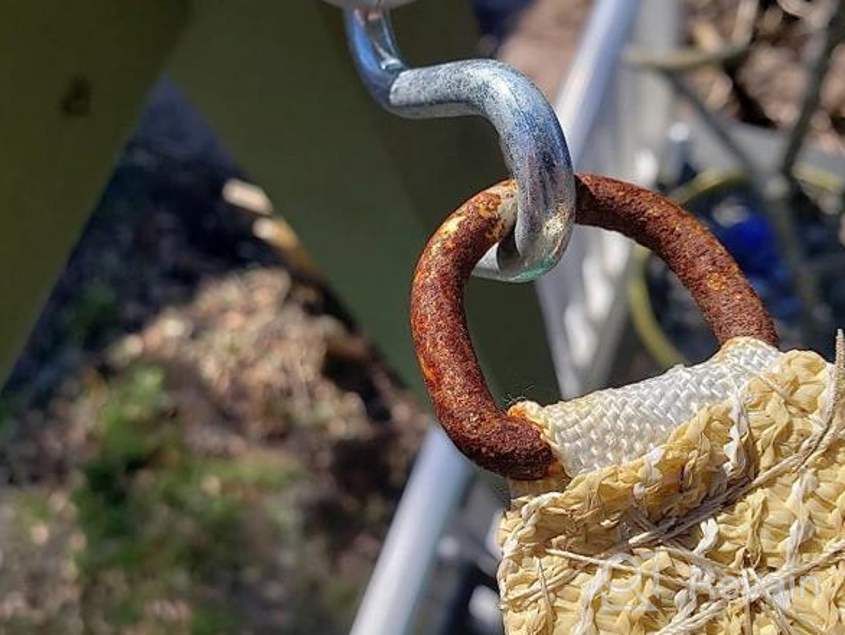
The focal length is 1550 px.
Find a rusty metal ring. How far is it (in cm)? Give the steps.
Location: (486, 230)
Endpoints: (423, 368), (708, 233)
Size in the image = √((708 − 423)² + (368 − 233)²) = 315 px
Actual size ≈ 3.6 cm
Distance = focal length × actual size / size in the image = 1550 × 3.6 / 315 = 17.7 cm
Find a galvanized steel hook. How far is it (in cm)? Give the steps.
Location: (512, 127)
Endpoints: (371, 9), (567, 240)
Size in the image = √((567 − 371)² + (240 − 9)²) = 303 px
Actual size ≈ 3.5 cm
Distance = focal length × actual size / size in the image = 1550 × 3.5 / 303 = 17.9 cm
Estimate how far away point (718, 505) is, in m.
0.172
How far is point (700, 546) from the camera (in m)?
0.170
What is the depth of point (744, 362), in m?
0.177
